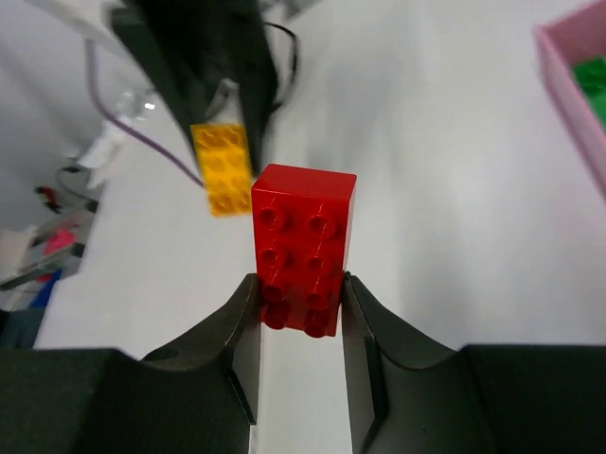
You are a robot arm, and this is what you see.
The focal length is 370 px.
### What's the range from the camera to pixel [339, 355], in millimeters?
354 millimeters.

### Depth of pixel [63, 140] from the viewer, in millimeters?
1190 millimeters.

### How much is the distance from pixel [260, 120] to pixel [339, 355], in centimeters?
22.6 centimeters.

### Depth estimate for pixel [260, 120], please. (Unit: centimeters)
25.7 centimeters.

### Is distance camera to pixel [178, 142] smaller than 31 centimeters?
No.

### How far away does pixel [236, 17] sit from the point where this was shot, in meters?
0.201 meters.

